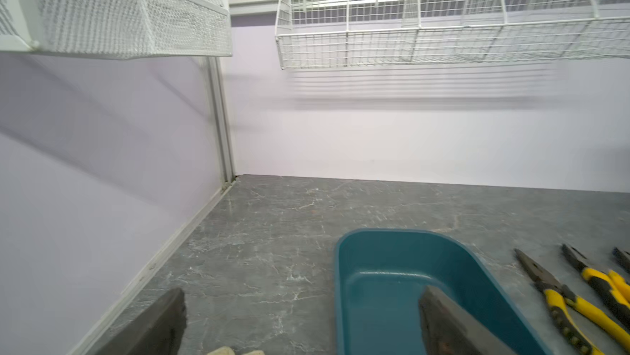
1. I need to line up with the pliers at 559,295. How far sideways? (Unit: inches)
12.5 inches to the right
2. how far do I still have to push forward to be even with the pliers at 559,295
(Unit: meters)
0.130 meters
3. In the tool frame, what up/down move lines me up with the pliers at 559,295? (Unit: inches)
6.9 inches down
